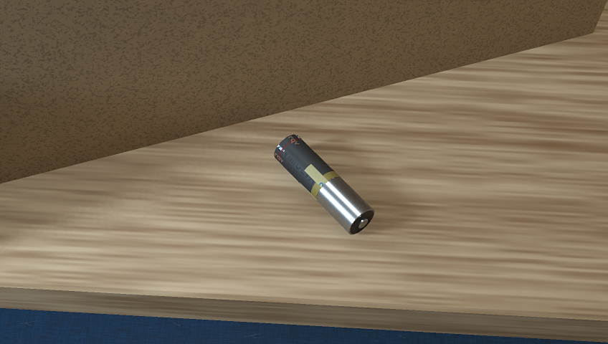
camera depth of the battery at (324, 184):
16 inches
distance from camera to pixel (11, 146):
16 inches
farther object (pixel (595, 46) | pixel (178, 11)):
pixel (595, 46)
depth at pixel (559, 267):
15 inches
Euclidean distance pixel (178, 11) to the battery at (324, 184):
5 inches
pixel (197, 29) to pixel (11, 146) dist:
5 inches
